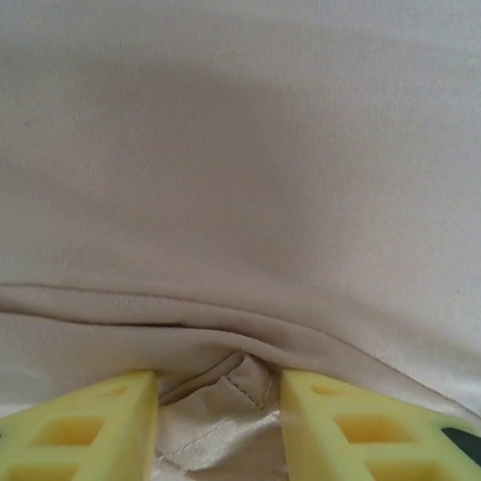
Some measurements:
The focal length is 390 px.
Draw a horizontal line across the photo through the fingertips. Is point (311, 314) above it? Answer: yes
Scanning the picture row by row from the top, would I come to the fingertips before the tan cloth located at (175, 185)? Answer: no
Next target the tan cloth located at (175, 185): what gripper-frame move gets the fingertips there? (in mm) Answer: 10mm to the left; 44mm up; 21mm forward
